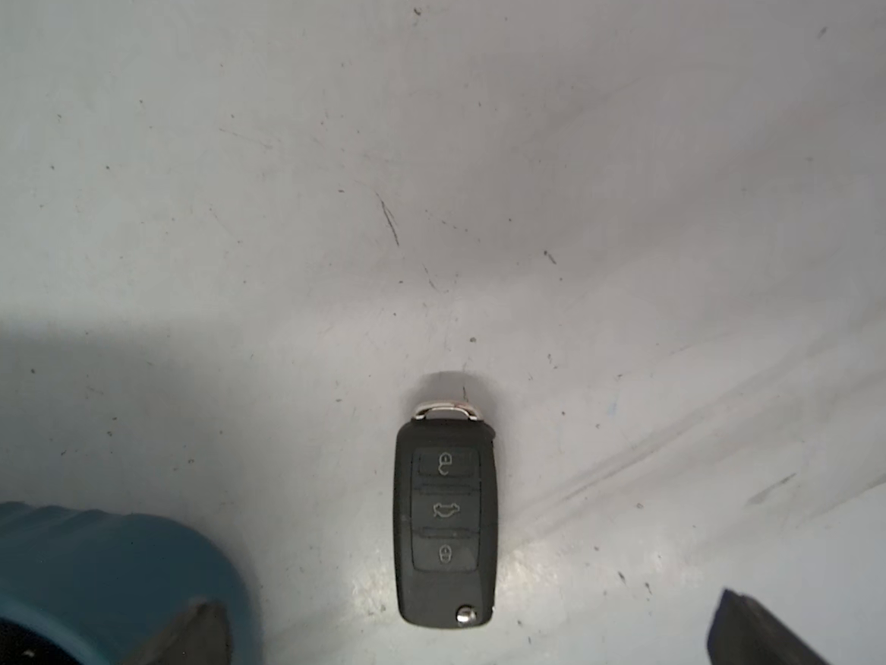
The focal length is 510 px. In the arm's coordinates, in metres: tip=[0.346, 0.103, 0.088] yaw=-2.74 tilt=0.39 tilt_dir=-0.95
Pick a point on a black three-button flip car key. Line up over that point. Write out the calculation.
Black three-button flip car key: pixel (446, 527)
Where the gripper would land: (490, 499)
Gap right in the picture ≈ -0.014 m
Gap up in the picture ≈ -0.008 m
Picture right, in the arm's axes = (cos(yaw), sin(yaw)) = (cos(-2.74), sin(-2.74)) = (-0.920, -0.391)
Picture up, in the arm's axes = (-sin(yaw), cos(yaw)) = (0.391, -0.920)
Move = gap right × picture right + gap up × picture up = -0.014 × (-0.920, -0.391) + (-0.008) × (0.391, -0.920) = (0.010, 0.013) m
Target = tip + move = (0.346, 0.103) + (0.010, 0.013) = (0.356, 0.116) m
Distance to move = √(0.010² + 0.013²) = 0.016 m
Lined up before moving (within 0.02 m)? 0.016 < 0.02, so yes
